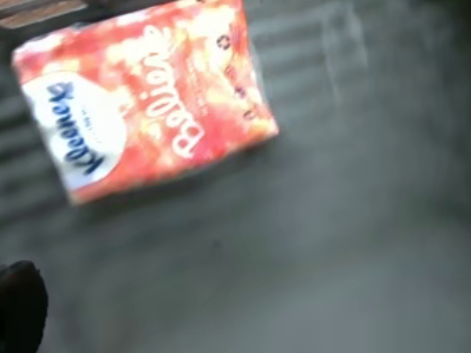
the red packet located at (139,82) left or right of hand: left
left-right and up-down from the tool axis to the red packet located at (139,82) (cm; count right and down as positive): -4.2, -2.2
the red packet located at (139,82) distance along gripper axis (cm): 6.2
